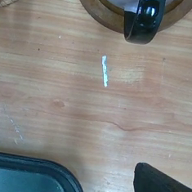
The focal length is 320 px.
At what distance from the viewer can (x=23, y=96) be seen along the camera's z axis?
268 millimetres

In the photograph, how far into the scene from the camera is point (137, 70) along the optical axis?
279 mm

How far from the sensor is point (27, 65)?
27.0 cm

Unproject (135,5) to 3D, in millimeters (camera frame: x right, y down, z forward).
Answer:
(28, -66, 246)

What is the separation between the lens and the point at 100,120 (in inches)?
10.76

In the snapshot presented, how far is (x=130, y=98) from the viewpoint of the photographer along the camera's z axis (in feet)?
0.910

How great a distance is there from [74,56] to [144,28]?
0.089 metres

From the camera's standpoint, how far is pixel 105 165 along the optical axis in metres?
0.271

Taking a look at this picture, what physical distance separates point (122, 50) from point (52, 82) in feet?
0.211

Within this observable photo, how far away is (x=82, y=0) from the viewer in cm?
27.1

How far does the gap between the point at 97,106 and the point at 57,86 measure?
0.125 feet

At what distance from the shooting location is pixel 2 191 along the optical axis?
0.258m

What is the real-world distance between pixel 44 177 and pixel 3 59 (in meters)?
0.107

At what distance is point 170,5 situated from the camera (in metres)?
0.274

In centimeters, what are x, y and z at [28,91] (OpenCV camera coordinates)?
(-5.8, -0.4, 26.8)

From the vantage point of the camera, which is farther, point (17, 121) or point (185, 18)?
point (185, 18)

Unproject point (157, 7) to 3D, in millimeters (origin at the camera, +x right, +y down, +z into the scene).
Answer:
(34, -50, 195)

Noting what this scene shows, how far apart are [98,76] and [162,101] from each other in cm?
5.8

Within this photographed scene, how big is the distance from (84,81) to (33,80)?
0.141ft
